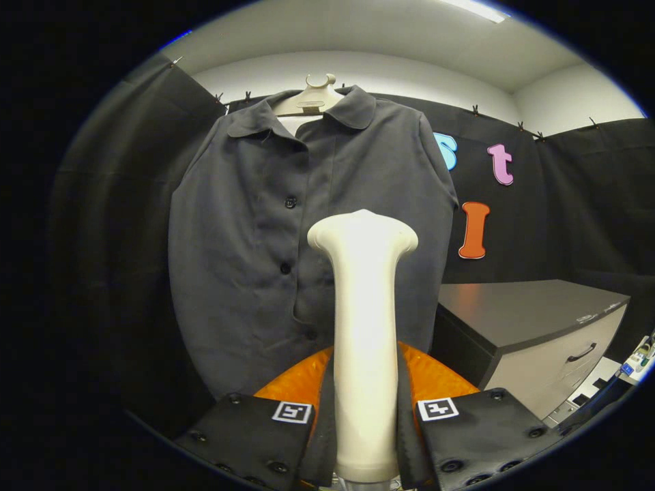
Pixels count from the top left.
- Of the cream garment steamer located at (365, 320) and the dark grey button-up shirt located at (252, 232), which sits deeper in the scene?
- The dark grey button-up shirt
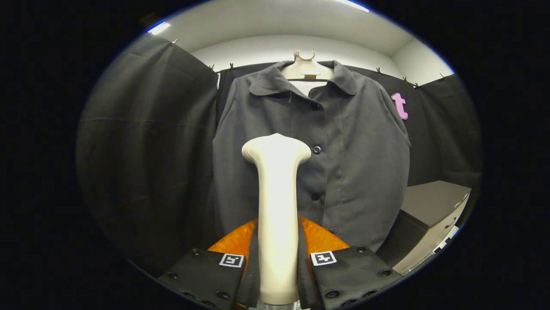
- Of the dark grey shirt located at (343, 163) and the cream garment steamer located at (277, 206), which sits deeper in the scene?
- The dark grey shirt
